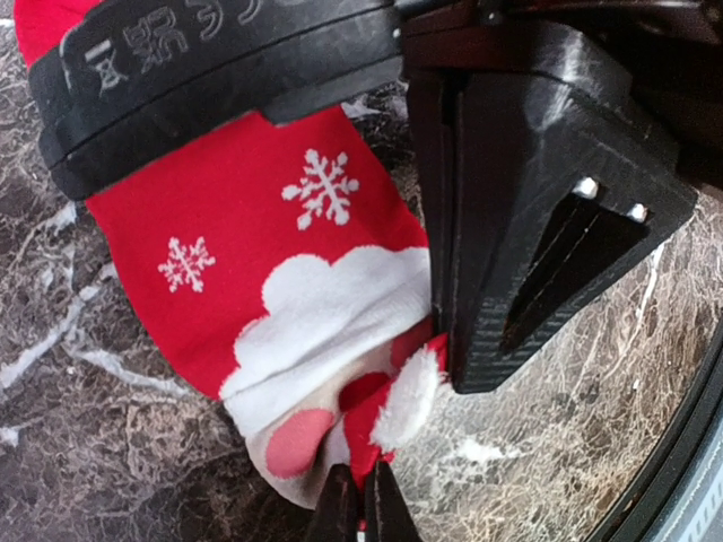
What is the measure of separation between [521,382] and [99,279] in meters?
0.140

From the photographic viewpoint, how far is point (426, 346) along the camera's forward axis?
3.58 inches

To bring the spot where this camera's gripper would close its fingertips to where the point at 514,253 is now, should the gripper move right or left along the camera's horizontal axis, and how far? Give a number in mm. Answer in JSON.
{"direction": "right", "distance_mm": 28}

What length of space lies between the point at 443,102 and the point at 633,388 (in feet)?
0.508

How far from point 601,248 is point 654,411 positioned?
0.129 meters

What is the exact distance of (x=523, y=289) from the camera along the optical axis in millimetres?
97

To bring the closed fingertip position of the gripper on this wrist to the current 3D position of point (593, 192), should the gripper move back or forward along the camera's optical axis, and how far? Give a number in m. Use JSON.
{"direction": "back", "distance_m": 0.031}

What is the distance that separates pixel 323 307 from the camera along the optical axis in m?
0.103

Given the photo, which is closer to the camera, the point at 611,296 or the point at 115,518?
the point at 115,518

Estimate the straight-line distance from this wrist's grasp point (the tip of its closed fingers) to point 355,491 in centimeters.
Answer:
1.4

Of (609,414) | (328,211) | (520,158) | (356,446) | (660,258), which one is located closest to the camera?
(520,158)

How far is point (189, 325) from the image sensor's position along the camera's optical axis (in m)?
0.095

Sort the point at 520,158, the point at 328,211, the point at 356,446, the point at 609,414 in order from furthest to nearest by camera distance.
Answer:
the point at 609,414
the point at 328,211
the point at 356,446
the point at 520,158

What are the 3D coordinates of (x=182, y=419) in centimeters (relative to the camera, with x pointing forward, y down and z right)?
(9.6, 4.1, -4.7)

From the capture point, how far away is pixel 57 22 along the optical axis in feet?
0.306

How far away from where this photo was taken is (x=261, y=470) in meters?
0.092

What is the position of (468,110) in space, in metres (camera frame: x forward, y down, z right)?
(0.063, -0.029, 0.021)

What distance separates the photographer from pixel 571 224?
3.53 inches

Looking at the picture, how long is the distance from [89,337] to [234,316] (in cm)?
4.5

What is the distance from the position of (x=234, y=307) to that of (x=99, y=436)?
0.057 metres

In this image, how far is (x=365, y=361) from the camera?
3.88 inches

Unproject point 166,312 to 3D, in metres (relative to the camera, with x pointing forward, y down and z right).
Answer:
(0.095, 0.010, -0.049)

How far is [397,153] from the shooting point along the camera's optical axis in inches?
4.91

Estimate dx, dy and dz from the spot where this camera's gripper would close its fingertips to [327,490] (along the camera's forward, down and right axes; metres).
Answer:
(-0.017, -0.006, -0.007)

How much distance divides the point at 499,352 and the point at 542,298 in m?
0.018

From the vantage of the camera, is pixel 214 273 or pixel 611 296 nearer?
pixel 214 273

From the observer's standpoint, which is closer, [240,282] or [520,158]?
[520,158]
